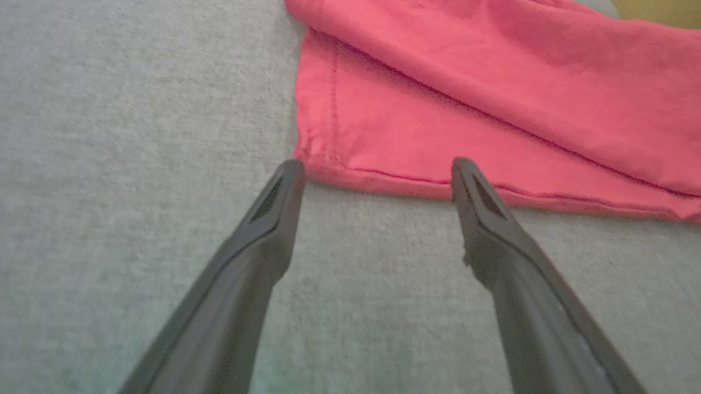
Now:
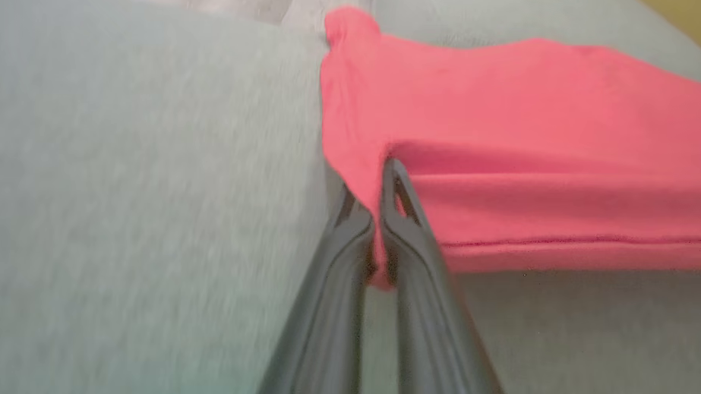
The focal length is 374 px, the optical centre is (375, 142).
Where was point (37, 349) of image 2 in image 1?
out of view
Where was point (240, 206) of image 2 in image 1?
out of view
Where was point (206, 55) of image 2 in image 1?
out of view
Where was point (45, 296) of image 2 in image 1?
out of view
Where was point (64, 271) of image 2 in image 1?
out of view
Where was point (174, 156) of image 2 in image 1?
out of view
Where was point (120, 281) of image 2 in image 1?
out of view
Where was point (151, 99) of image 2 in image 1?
out of view
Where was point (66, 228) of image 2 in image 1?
out of view
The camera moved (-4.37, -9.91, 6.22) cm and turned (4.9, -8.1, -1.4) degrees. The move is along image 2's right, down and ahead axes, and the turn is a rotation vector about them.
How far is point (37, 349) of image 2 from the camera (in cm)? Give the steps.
Same point in image 1: out of view, so can't triangulate
Depth ~ 10.2 cm
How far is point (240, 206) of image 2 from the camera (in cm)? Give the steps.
Same point in image 1: out of view, so can't triangulate
Depth ~ 15.2 cm
